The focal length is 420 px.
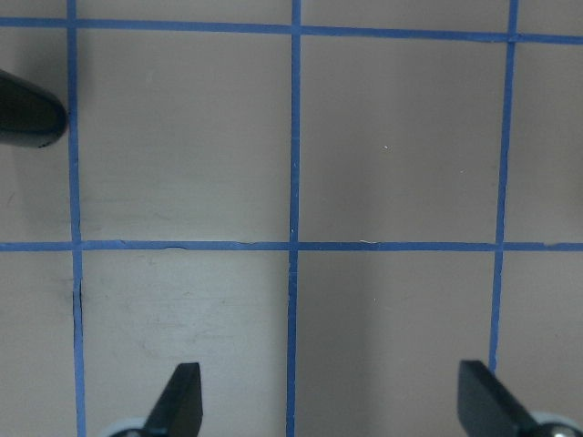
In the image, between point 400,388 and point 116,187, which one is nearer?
point 116,187

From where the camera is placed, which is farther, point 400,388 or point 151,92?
point 400,388

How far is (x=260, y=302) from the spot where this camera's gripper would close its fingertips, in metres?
0.329

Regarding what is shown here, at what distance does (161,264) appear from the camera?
47.4cm

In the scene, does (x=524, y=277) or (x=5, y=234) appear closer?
(x=5, y=234)

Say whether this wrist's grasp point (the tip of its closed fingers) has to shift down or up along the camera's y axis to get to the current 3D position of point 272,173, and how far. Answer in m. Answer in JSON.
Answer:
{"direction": "up", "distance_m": 0.108}

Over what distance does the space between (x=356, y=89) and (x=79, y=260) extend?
363 millimetres

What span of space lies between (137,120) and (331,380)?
36.8 centimetres

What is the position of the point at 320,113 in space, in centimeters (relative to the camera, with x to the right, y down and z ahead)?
(2.7, -11.7, 47.0)

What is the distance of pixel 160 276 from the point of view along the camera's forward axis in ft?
1.558

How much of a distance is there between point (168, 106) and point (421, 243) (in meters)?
0.324

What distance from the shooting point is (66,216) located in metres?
0.464

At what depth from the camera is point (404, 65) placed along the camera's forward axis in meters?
0.471

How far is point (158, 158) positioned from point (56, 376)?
0.274m

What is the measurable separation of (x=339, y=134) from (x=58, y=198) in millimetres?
318

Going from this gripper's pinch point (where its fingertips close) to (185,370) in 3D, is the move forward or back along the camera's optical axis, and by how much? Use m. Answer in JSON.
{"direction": "back", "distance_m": 0.022}

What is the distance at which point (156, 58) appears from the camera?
457mm

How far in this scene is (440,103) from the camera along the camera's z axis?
1.563 ft

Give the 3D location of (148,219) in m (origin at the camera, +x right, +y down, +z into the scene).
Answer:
(-0.164, 0.002, 0.469)

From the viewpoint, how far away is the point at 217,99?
463mm

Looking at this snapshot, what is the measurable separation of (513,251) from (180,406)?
473 millimetres

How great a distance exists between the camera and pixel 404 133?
0.477m

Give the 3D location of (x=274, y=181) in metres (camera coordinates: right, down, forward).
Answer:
(-0.024, -0.041, 0.474)

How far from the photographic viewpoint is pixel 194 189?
0.470 metres

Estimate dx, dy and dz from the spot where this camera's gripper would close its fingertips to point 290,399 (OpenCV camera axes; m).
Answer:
(-0.018, 0.155, 0.333)
